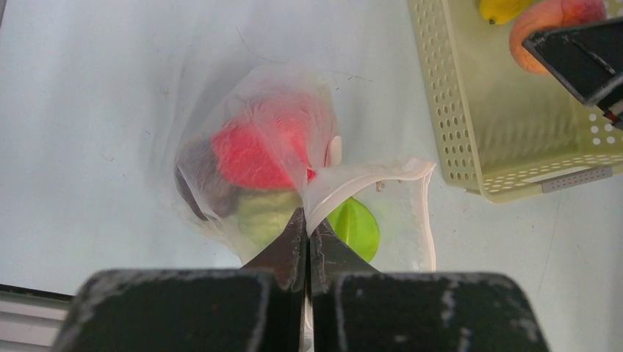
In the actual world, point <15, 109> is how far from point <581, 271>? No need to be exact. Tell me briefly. Straight-line distance, point <15, 109> to point <581, 271>: 700 mm.
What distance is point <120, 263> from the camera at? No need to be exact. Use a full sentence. Point <120, 263> lies at roughly 345 mm from the camera.
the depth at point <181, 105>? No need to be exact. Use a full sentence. Measured from the camera, point <181, 105> is 347 mm away.
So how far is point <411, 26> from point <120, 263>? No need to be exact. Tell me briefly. Straight-line distance, point <411, 26> to point <120, 263>: 430 mm.
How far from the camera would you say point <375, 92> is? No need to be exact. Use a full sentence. The distance between the lens and point <375, 92> is 373 mm.
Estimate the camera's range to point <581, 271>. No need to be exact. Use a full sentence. In this image, the depth of point <581, 271> is roughly 414 mm.
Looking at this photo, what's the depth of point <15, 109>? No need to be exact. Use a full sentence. Measured from the camera, point <15, 109> is 327 mm away.
